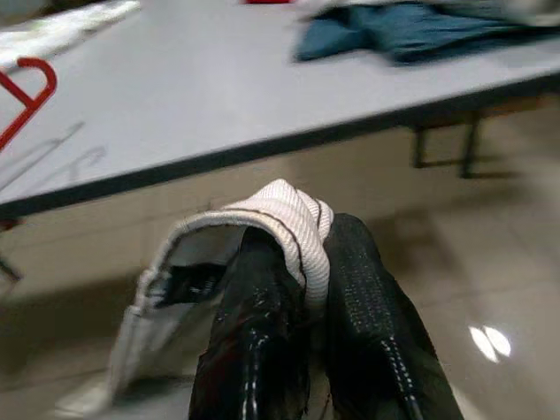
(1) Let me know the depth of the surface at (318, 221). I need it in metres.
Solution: Its depth is about 0.08m.
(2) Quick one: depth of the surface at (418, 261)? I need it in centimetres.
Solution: The depth is 90cm.
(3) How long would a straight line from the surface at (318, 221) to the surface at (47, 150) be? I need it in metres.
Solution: They're about 0.26m apart.
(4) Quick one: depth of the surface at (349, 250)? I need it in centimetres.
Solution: Around 7cm.
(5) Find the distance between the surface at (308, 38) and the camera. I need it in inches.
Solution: 12in.
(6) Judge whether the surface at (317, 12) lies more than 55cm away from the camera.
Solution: No
